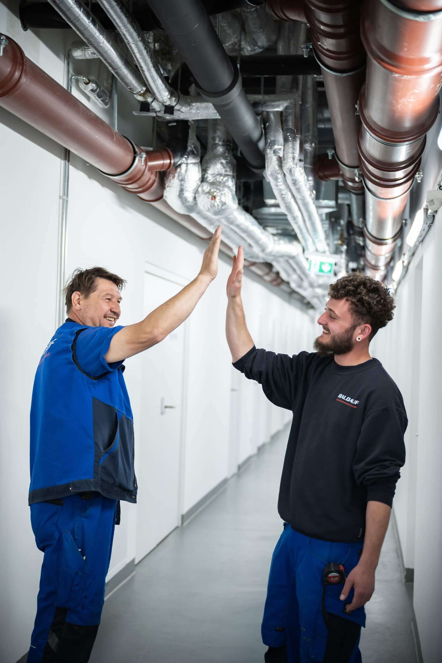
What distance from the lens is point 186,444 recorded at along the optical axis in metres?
4.81

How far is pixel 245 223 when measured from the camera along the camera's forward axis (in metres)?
4.06

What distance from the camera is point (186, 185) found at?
10.9ft

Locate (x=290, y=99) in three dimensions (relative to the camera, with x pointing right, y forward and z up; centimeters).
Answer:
(36, 281, 119)

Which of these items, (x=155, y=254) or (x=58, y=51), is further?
(x=155, y=254)

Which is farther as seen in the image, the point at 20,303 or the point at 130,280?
the point at 130,280

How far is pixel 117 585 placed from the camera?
3.40 meters

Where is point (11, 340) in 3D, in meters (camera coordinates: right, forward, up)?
(-0.89, 2.32, -0.04)

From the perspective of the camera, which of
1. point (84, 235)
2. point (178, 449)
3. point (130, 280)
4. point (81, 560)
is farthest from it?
point (178, 449)

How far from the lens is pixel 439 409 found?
7.00 feet

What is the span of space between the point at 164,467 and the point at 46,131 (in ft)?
9.23

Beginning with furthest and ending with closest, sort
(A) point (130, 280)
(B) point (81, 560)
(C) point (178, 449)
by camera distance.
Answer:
(C) point (178, 449), (A) point (130, 280), (B) point (81, 560)

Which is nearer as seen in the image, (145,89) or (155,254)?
(145,89)

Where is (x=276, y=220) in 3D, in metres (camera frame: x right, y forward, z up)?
(0.62, 6.08, 1.24)

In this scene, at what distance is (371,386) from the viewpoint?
1813 mm

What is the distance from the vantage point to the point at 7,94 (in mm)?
1912

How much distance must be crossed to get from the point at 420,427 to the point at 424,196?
125 centimetres

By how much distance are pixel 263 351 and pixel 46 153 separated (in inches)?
55.6

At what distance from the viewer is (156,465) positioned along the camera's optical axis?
4133mm

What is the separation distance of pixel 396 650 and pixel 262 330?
556 centimetres

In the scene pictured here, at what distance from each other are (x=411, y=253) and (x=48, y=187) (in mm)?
2243

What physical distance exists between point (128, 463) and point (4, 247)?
3.37 ft

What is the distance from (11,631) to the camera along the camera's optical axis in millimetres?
2338
